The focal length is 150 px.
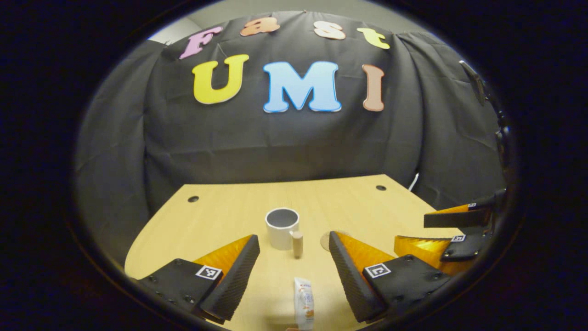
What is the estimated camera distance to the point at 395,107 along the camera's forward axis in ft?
1.939

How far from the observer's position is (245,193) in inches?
23.60

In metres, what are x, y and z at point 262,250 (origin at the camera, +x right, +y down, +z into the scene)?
(-0.081, 0.237, 0.318)

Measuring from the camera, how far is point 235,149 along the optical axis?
2.124 feet

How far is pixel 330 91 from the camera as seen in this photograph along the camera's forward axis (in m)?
0.562

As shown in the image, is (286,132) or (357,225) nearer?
(357,225)

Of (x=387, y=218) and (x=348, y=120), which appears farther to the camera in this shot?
(x=348, y=120)

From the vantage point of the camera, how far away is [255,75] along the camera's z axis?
1.675 ft

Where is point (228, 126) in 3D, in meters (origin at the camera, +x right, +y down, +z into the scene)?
(-0.296, -0.221, 0.603)

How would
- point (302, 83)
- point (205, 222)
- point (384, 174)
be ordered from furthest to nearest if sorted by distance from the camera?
point (384, 174) → point (302, 83) → point (205, 222)

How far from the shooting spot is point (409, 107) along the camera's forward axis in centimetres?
55.6

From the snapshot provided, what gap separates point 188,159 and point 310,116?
677 mm

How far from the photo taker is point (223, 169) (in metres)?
0.681

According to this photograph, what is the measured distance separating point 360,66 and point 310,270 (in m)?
0.915

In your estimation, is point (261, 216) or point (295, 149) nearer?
point (261, 216)

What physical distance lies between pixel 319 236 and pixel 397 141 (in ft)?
2.330

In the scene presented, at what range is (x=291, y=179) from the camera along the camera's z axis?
72.4 cm

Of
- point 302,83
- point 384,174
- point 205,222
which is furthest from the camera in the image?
point 384,174

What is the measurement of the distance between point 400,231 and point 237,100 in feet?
2.805

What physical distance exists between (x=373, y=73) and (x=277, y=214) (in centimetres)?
82.7

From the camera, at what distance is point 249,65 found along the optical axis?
48.7 cm

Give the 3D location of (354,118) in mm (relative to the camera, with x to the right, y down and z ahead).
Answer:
(291, -271, 618)

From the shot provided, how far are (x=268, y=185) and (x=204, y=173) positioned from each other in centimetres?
36.8
